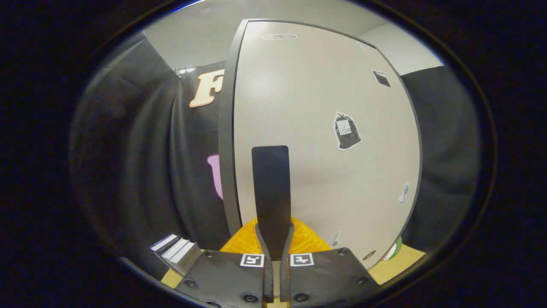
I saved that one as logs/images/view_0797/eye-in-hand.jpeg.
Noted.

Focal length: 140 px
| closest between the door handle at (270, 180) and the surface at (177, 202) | door handle at (270, 180) |
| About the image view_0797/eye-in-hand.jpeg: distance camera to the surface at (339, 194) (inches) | 6.0 |
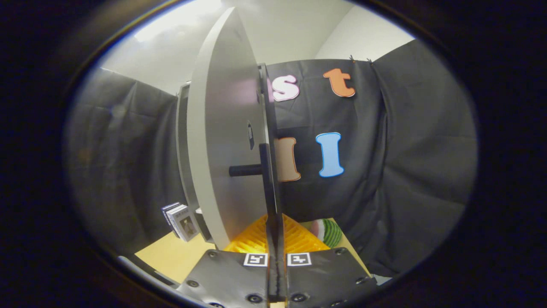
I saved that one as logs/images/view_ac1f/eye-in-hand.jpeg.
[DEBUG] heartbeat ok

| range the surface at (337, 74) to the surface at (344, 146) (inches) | 22.1 |
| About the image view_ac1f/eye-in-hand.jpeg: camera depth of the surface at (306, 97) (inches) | 30.4 |
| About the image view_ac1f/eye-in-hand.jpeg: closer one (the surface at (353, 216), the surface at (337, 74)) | surface at (337, 74) |
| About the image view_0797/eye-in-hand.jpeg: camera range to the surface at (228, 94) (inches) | 5.5 |
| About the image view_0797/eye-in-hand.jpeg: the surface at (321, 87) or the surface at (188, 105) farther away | surface at (188, 105) |
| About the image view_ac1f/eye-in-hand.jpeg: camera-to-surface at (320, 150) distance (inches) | 31.5 |
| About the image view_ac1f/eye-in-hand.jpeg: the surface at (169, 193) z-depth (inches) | 32.3 |
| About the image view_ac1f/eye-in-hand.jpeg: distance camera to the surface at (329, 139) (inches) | 30.8 |
